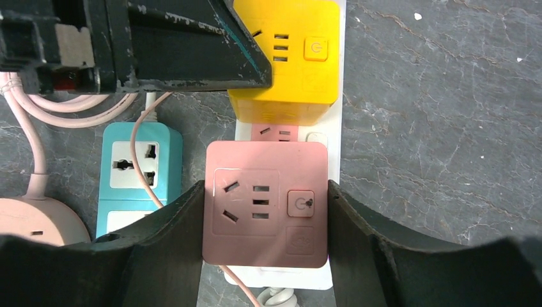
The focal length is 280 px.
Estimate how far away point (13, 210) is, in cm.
19.2
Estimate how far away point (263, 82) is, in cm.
13.7
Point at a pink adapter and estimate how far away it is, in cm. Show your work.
Pixel: (266, 176)
Edge pixels: (264, 266), (268, 141)
Size in the image = sqrt((268 - 264)^2 + (266 - 141)^2) = 125 px
Actual size ≈ 5.7 cm
Depth = focal length * actual size / size in the image = 280 * 5.7 / 125 = 12.8 cm
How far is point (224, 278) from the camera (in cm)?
21.8
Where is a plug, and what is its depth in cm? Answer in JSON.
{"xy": [124, 201], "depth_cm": 19.3}
